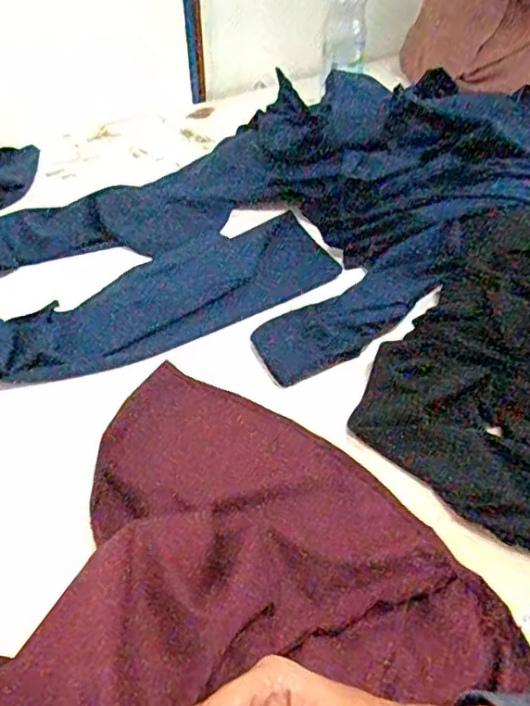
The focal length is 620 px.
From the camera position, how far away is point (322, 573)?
1.513ft

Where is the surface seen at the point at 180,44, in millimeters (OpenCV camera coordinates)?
(-180, -654, 1298)

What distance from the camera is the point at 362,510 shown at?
1.662 ft

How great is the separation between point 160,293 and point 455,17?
68.0 cm

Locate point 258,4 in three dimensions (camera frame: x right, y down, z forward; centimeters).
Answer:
(-1.4, -67.5, 118.8)

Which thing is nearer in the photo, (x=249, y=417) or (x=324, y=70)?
(x=249, y=417)

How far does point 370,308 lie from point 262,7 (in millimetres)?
812

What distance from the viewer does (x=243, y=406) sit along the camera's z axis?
0.607 meters

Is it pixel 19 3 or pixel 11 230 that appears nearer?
pixel 11 230

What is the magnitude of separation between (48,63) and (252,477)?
1299mm

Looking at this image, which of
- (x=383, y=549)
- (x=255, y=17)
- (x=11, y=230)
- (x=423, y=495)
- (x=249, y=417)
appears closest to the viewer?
(x=383, y=549)

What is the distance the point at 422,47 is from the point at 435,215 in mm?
611

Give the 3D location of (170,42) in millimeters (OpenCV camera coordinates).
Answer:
(-200, -661, 1300)

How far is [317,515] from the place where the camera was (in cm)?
50.6

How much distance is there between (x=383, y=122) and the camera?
0.829 m

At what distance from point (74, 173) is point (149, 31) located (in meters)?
0.447

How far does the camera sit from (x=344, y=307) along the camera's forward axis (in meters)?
0.687

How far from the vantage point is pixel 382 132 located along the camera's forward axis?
0.835 metres

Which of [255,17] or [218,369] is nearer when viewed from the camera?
[218,369]

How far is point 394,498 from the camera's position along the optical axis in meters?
0.519

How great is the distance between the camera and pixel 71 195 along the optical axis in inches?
40.27

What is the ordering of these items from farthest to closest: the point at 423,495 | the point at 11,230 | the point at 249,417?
the point at 11,230
the point at 249,417
the point at 423,495

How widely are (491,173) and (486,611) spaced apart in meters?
0.547
